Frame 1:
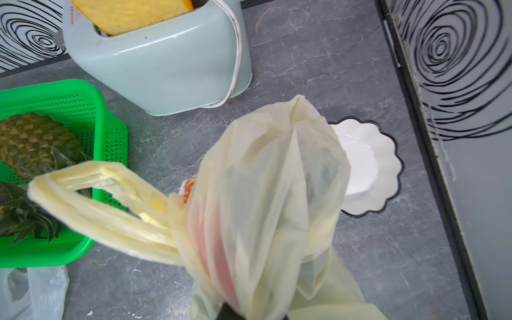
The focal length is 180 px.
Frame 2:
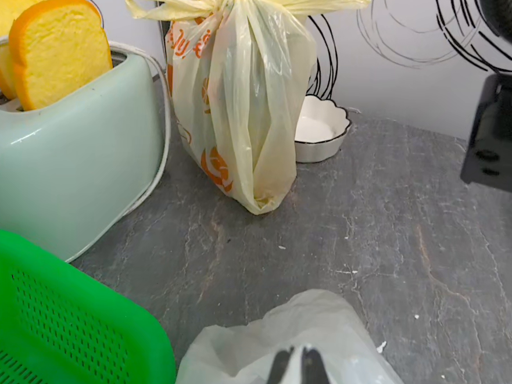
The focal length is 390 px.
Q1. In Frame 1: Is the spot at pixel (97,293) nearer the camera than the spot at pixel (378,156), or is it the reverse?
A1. The nearer one is the spot at pixel (378,156).

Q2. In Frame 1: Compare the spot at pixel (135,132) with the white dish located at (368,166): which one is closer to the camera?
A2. It looks like the white dish located at (368,166) is nearer.

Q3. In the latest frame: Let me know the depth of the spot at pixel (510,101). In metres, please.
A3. Depth: 0.124 metres.

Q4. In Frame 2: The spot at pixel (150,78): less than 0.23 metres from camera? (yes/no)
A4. No.

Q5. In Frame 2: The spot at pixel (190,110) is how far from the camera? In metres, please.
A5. Its depth is about 0.470 metres.

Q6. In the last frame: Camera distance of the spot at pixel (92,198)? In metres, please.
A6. 0.442 metres or so.

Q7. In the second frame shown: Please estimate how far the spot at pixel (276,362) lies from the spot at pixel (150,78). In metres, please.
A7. Straight line: 0.446 metres.

